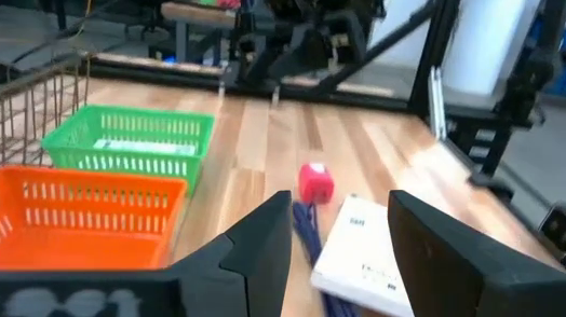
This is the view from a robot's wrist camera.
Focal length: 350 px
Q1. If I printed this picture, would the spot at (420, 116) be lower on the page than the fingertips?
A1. no

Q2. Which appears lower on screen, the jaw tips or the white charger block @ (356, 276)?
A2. the white charger block @ (356, 276)

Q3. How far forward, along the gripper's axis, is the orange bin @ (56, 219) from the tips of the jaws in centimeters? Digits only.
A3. 16.3

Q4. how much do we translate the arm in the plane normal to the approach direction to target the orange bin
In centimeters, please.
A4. left by 23.2, down by 10.6

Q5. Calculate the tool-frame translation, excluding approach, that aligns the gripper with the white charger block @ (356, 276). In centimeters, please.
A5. right by 2.2, down by 12.0

